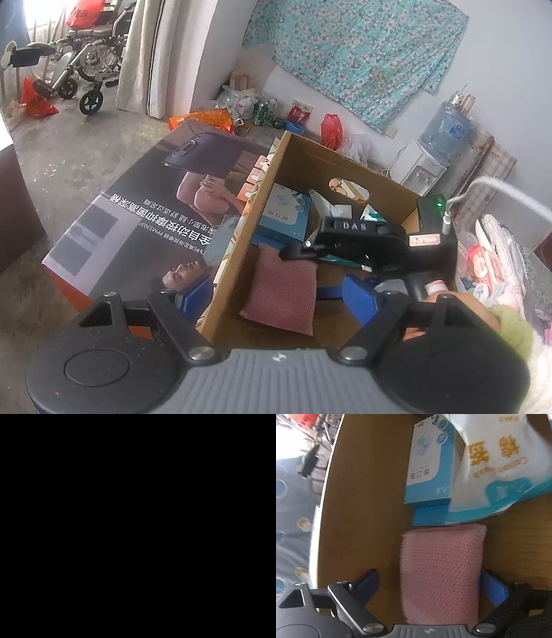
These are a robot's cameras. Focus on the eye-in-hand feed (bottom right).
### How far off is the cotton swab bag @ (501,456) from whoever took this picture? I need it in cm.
12.2 cm

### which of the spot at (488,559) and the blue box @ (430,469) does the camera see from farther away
the blue box @ (430,469)

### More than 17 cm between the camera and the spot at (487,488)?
no

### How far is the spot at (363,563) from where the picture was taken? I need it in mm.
181 mm

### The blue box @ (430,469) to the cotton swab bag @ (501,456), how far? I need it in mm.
85 mm

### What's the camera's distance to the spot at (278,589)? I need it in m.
1.759 m

